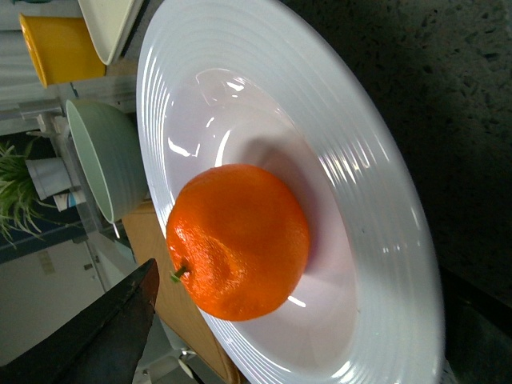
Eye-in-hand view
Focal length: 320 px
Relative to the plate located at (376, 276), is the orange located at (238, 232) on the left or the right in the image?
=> left
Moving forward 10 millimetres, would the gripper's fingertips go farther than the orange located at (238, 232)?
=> no
